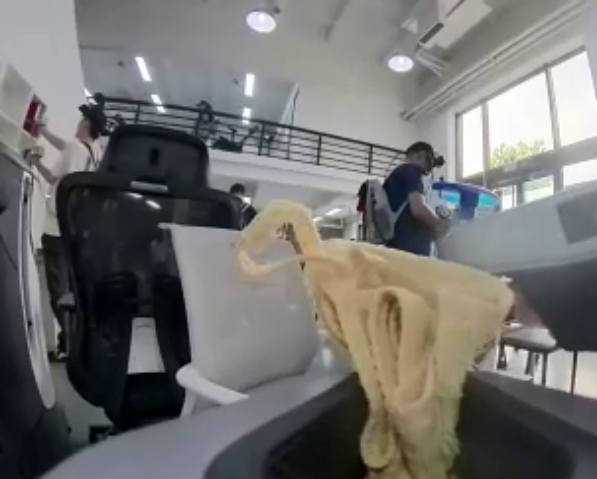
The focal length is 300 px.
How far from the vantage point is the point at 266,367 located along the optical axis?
86.9 centimetres

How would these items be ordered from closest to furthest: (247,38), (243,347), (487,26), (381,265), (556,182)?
(381,265)
(243,347)
(556,182)
(487,26)
(247,38)

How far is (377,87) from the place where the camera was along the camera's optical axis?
628.7cm

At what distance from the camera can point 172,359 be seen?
852 millimetres

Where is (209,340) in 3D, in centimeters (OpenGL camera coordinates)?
(-21.1, -22.9, -70.4)

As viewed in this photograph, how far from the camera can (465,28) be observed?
4.10 meters

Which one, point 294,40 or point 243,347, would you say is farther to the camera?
point 294,40

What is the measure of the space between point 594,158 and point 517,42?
235.5 cm

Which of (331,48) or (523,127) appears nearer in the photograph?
(523,127)

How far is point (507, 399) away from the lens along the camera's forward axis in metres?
0.06

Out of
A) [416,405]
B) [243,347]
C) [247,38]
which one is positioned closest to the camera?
[416,405]

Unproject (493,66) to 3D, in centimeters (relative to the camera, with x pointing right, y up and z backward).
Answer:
(336.8, 328.4, -416.1)

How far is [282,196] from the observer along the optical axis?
6417mm

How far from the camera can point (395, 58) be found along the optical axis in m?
5.12

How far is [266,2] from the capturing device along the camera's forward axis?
210.61 inches

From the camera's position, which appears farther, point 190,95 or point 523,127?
point 190,95

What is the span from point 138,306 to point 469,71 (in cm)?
611.9

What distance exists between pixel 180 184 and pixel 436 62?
6355 mm

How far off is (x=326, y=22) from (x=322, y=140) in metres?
2.59

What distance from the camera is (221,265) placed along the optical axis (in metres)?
0.82

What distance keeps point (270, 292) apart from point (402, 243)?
0.90m

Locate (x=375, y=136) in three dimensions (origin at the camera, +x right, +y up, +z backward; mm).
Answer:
(1684, 2393, -6525)

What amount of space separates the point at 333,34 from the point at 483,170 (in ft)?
14.24
